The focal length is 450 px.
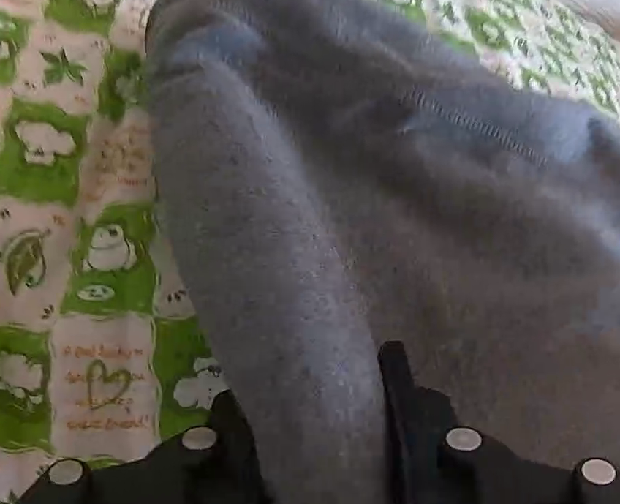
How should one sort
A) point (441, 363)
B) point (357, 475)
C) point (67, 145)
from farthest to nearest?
1. point (67, 145)
2. point (441, 363)
3. point (357, 475)

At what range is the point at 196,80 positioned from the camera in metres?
0.125

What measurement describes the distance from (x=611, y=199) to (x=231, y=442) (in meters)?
0.187

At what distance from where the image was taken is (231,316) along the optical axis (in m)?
0.098

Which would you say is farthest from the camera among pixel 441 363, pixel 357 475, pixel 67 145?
pixel 67 145

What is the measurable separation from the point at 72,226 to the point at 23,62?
8.6cm

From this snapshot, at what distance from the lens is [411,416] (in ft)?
0.286

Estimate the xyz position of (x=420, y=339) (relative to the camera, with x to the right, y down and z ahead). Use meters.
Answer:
(0.034, 0.027, 0.135)

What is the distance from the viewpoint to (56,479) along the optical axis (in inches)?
2.56

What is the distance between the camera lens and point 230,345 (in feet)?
0.314

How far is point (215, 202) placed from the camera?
0.354ft

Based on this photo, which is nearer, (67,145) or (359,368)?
(359,368)

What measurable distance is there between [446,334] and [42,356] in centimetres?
13.6

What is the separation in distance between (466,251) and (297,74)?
86 millimetres

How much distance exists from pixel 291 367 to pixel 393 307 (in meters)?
0.056

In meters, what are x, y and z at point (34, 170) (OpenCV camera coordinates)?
(-0.109, -0.031, 0.152)

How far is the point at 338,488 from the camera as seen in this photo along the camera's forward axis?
77mm

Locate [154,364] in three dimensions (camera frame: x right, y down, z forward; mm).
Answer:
(-52, 38, 142)

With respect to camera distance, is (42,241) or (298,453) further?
(42,241)

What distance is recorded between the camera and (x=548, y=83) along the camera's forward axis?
0.989ft

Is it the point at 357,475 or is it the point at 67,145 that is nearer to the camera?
the point at 357,475

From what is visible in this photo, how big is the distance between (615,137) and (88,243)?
0.238 m

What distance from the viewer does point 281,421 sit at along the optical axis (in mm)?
85
